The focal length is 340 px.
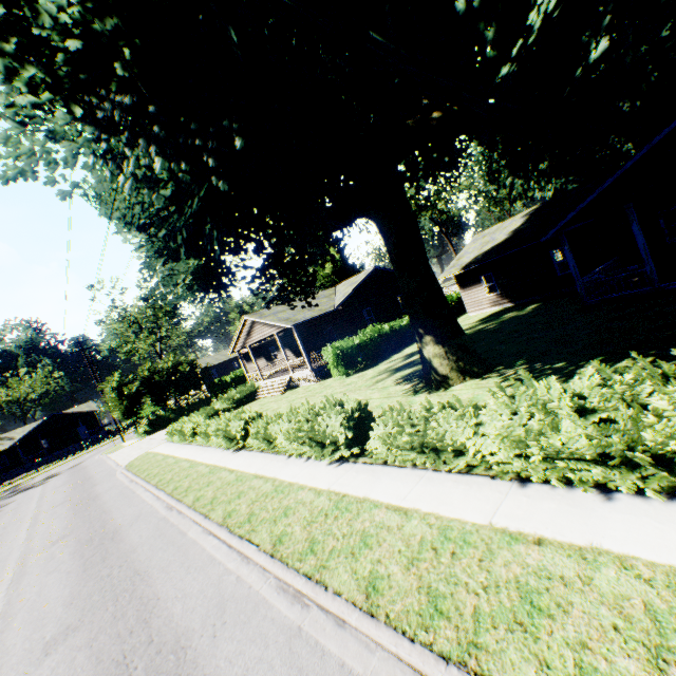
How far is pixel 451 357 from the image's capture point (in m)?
11.9

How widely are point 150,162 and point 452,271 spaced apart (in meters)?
21.8

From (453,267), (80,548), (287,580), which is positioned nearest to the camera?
(287,580)

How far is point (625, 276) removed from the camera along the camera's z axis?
17672 millimetres

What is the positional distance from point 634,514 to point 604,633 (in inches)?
67.0

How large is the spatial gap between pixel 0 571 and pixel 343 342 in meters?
17.9

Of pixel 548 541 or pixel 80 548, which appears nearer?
pixel 548 541

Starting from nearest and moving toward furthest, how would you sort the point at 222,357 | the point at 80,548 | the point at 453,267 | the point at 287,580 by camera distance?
the point at 287,580 < the point at 80,548 < the point at 453,267 < the point at 222,357

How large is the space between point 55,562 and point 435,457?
12.4m

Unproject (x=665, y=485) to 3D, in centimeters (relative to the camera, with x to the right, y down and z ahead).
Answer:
(422, 190, 435)

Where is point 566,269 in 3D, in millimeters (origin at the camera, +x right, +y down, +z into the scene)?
(19652, -5855, 29047)

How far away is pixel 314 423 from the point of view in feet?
34.9

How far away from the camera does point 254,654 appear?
15.0 ft

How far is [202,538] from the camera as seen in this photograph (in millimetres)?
8383

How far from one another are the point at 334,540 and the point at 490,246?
23.4 meters

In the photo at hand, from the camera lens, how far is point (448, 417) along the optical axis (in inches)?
275

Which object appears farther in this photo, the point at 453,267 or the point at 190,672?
the point at 453,267

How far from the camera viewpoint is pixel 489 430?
6.27 metres

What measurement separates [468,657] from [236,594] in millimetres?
4151

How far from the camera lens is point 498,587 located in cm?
400

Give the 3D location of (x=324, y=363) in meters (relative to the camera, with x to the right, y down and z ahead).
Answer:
(-0.96, 1.89, 24.69)

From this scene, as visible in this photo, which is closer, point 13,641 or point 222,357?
point 13,641

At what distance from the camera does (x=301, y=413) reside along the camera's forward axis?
1170 centimetres
